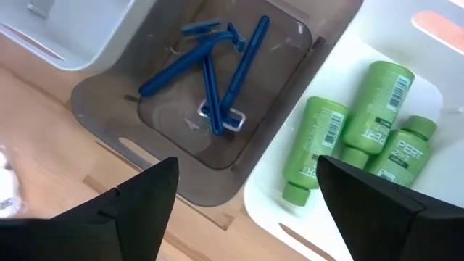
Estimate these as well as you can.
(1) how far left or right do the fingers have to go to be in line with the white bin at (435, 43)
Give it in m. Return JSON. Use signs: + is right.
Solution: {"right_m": 0.152}
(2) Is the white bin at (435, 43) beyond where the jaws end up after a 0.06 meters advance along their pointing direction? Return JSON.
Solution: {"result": true}
